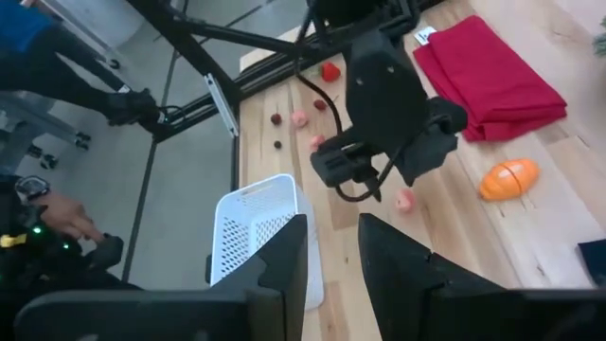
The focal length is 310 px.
Given the point at (478, 82) and the point at (184, 80), the farther one from the lens is the point at (184, 80).
Given the point at (119, 133) and the point at (541, 262), the farther one from the lens is the point at (119, 133).
Given the point at (30, 113) and the point at (167, 170), the farther one from the lens is the point at (30, 113).
